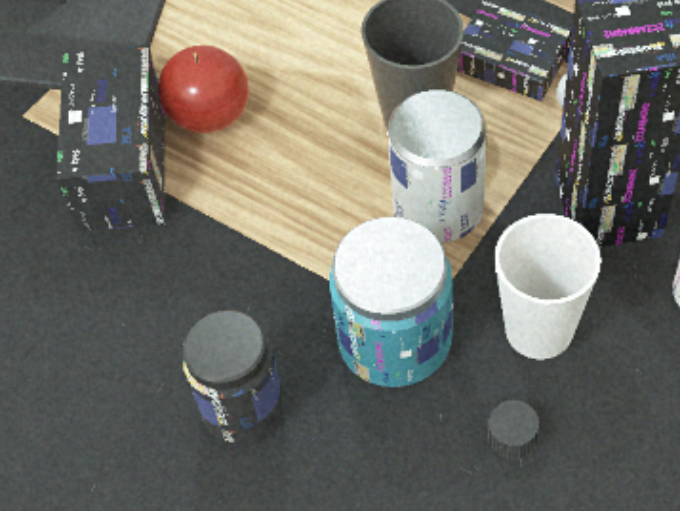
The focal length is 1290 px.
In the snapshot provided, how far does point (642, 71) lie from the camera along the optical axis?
84.1 centimetres

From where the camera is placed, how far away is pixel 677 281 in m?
0.972

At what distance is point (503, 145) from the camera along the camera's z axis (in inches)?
42.63

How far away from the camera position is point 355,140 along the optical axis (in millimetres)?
1097

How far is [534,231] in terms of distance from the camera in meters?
0.930

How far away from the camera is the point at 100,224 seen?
1.057 meters

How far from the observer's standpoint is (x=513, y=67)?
1.094 metres

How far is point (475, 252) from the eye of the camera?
102.8cm

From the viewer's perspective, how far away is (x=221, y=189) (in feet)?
3.537
